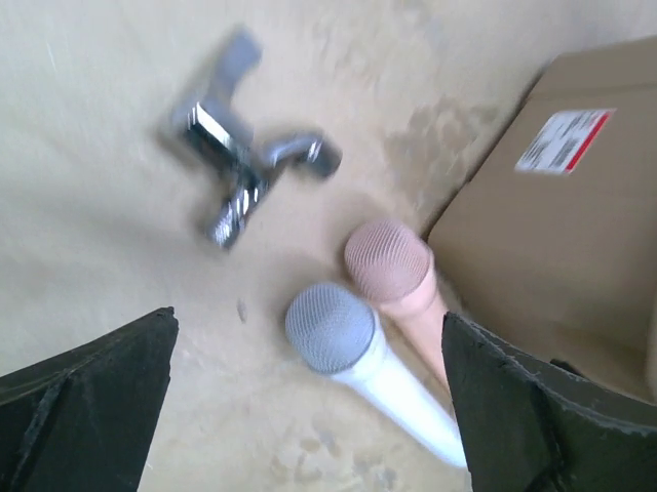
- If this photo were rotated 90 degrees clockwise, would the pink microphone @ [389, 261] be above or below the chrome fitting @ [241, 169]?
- below
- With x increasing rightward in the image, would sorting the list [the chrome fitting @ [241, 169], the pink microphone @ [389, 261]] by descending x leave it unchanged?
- no
